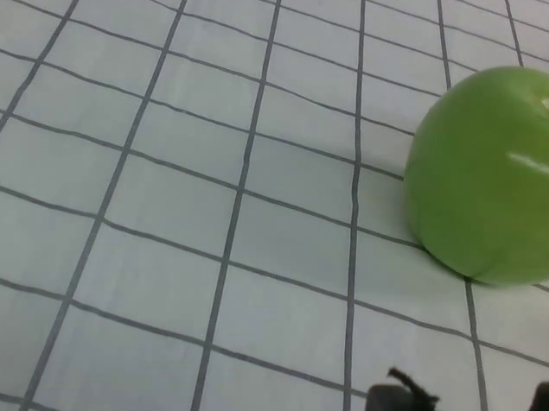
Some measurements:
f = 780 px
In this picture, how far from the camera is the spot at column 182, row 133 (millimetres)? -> 329 mm.
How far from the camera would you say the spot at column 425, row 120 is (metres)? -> 0.314 m.
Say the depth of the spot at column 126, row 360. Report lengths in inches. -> 9.5 in.
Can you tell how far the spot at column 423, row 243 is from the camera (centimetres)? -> 32.0 cm.
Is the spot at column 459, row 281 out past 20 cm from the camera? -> Yes.
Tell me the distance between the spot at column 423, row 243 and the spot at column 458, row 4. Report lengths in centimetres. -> 24.0 cm.
